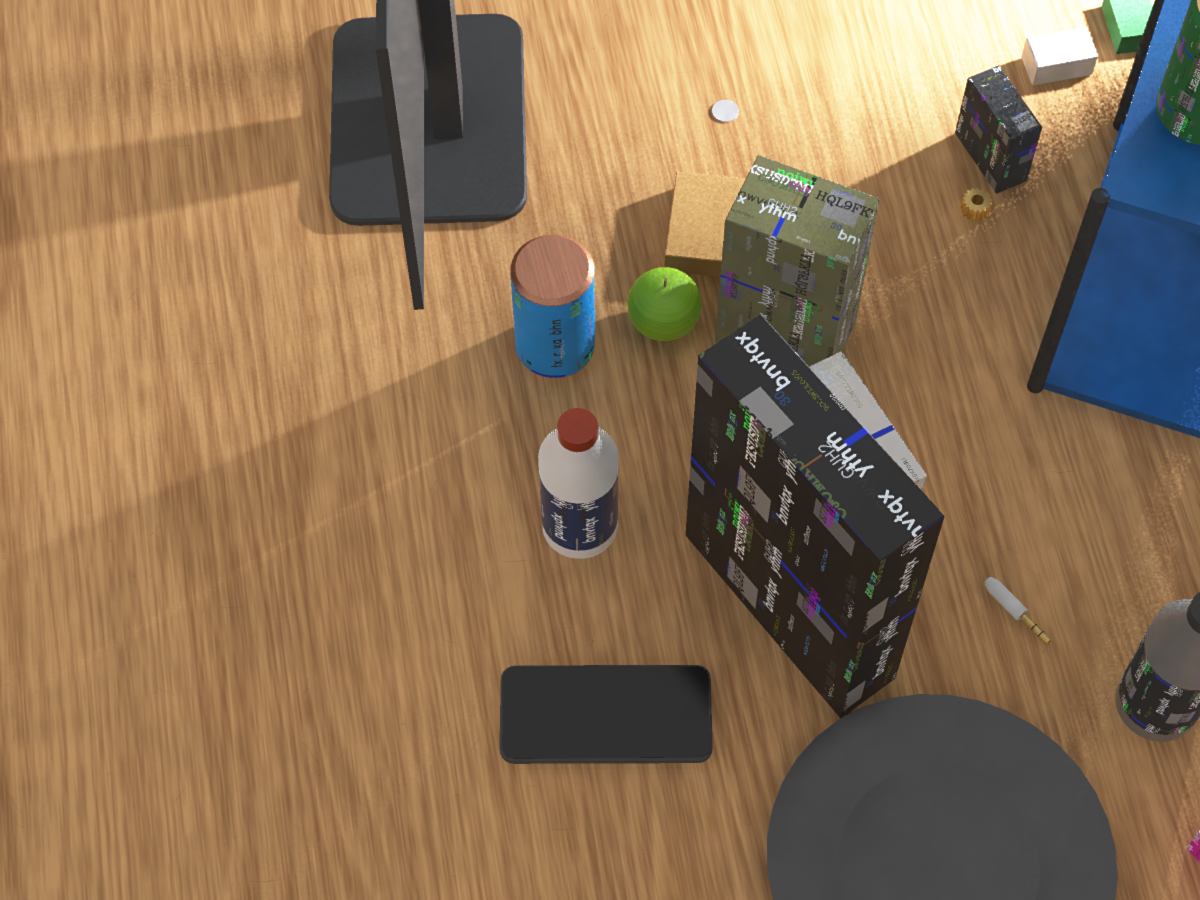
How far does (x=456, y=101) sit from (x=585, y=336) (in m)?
0.251

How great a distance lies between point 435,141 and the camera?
1.943 meters

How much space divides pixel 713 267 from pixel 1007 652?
1.339 feet

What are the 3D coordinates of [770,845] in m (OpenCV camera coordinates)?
(0.125, 0.291, 1.642)

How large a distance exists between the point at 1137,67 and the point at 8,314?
972 mm

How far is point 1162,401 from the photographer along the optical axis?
1.820 meters

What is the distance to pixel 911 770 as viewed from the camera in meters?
1.680

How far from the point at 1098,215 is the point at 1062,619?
1.084 ft

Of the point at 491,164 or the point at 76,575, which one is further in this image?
the point at 491,164

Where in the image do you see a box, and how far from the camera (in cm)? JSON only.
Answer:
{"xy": [806, 515], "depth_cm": 152.0}

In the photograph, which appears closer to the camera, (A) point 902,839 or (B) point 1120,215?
(A) point 902,839

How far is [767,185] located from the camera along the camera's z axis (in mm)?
1711

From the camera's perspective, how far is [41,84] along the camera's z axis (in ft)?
6.515

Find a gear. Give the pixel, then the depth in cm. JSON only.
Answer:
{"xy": [980, 205], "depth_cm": 190.5}

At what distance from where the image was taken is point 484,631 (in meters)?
1.738

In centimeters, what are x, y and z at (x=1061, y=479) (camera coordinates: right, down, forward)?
(37.2, 2.4, 179.9)

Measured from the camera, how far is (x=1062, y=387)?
182.6cm

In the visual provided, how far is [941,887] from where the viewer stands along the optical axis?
1.638 metres

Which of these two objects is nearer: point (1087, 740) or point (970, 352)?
point (1087, 740)
